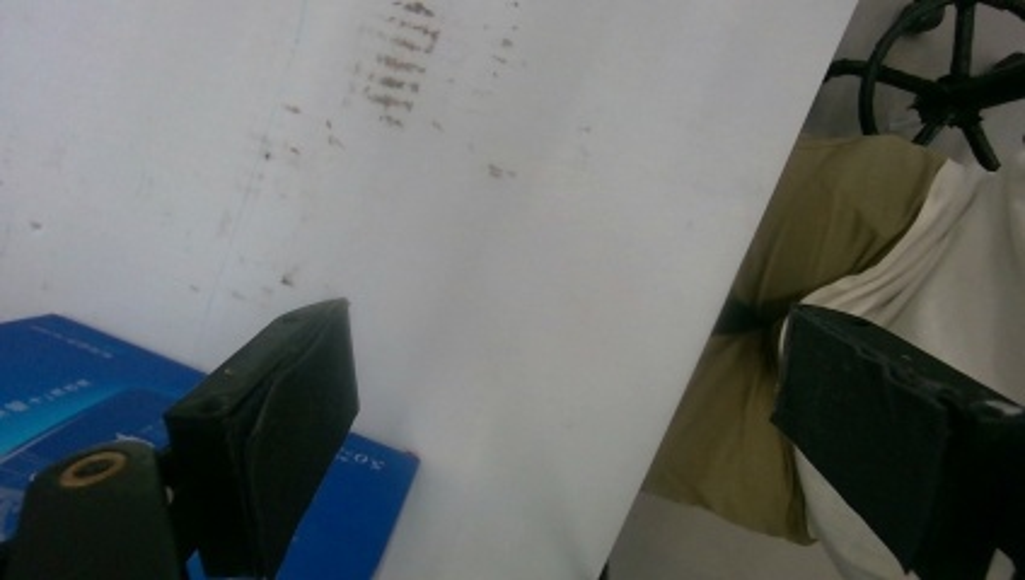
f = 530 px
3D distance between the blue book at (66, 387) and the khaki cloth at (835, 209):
528 mm
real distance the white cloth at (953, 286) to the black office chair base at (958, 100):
663 mm
